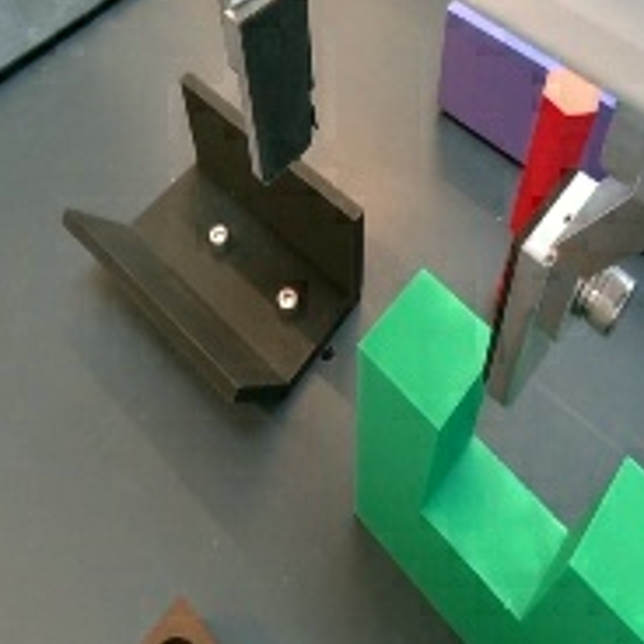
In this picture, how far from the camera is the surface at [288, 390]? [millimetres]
around 266 mm
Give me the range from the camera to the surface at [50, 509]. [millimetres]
around 247 mm
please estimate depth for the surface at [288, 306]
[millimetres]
around 275 mm
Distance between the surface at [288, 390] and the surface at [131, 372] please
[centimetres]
around 8.0 cm
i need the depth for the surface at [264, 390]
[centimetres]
around 24.6 cm
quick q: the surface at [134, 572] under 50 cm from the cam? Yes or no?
yes
